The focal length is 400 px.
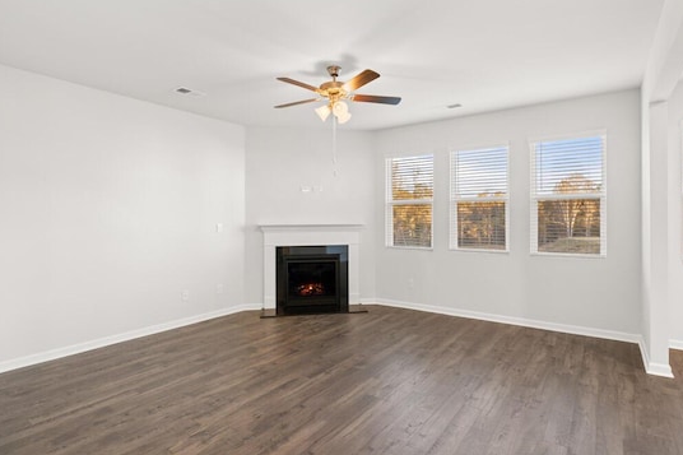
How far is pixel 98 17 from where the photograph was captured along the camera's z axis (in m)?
2.70

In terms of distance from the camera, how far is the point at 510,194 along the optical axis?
5.04 metres

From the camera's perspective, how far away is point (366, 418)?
2730 mm

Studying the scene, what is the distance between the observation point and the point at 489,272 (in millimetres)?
5200

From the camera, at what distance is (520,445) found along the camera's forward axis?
2395 mm

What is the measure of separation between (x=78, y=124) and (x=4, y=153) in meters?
0.72

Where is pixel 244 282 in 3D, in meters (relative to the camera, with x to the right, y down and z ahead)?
(-1.43, 0.81, 5.96)

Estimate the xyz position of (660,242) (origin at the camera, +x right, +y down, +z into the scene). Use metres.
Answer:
(2.69, 0.13, 3.30)

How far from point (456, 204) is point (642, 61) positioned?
2.64 metres

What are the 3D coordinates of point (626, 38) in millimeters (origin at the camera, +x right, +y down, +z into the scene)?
(2162, -1431, 2948)

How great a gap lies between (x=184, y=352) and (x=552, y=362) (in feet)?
11.7

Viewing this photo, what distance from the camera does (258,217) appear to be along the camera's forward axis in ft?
19.7

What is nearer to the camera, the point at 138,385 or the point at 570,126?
the point at 138,385

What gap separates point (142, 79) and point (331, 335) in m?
3.33

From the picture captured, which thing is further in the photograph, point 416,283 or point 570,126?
point 416,283

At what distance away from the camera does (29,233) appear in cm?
379

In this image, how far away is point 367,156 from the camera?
624cm

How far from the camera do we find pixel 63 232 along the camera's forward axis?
4.03 meters

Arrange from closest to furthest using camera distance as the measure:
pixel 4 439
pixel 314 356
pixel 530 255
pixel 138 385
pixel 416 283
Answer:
pixel 4 439
pixel 138 385
pixel 314 356
pixel 530 255
pixel 416 283

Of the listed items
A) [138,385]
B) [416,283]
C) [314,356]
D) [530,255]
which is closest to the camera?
[138,385]

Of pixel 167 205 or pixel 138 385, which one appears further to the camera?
pixel 167 205

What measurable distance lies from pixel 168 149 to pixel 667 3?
4911mm

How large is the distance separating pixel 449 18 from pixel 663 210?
2.43 meters
